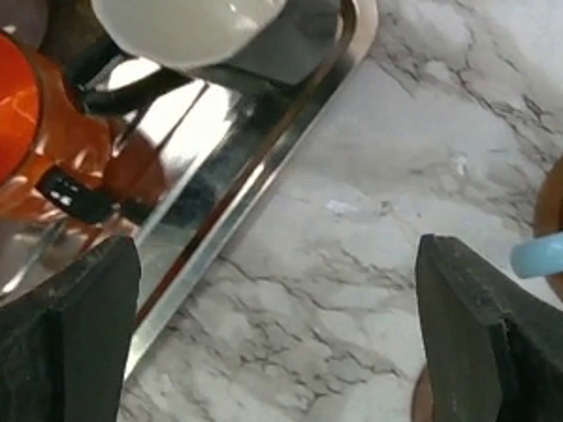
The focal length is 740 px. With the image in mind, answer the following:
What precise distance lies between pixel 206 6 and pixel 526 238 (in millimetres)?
192

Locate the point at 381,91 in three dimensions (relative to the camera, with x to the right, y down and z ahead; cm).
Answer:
(5.3, -6.4, 39.2)

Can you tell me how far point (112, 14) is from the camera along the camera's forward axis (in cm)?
27.5

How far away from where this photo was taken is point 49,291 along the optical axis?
11.4 cm

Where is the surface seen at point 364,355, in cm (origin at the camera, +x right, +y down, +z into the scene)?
(4.2, 7.2, 37.5)

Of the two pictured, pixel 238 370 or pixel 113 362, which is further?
pixel 238 370

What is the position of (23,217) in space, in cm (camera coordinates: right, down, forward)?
(-13.1, 0.3, 38.4)

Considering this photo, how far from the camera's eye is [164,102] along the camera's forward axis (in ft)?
1.358

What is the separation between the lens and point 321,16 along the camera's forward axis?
30.4 cm

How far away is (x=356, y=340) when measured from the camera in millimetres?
377

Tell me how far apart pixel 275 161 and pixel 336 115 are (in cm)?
4.1

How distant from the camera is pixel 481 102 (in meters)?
0.381

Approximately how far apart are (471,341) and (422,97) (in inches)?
11.67

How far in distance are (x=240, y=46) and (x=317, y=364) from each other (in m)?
0.184

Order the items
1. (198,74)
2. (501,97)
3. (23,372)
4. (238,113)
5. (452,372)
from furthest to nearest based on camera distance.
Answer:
1. (238,113)
2. (501,97)
3. (198,74)
4. (452,372)
5. (23,372)

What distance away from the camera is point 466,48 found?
38.6cm

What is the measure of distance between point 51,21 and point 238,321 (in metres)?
0.207

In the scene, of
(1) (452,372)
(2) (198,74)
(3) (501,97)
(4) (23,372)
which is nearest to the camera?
(4) (23,372)

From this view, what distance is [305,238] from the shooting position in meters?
0.389

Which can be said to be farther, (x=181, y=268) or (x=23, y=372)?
(x=181, y=268)

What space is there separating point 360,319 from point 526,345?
0.958 feet

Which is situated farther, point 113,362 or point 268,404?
point 268,404

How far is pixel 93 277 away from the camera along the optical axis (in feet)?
0.397
